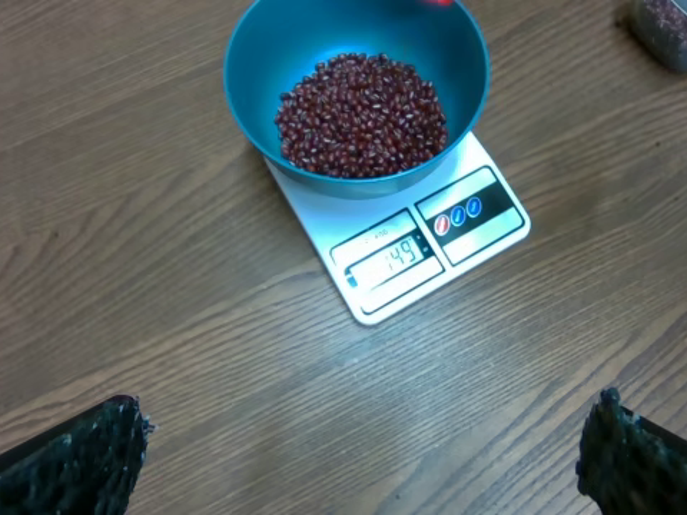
[INFO] up/down move to align with the blue bowl located at [256, 72] (tool frame) (cm; use signs: + is up): 5
[INFO] TCP approach distance the white scale located at [463, 215] (cm): 26
[INFO] the white scale located at [463, 215] left/right of gripper: right
[INFO] the blue bowl located at [256, 72] left/right from fingers (cm; positive means left): 8
[INFO] forward gap from the gripper tips along the approach axis to the blue bowl located at [256, 72] (cm): 28
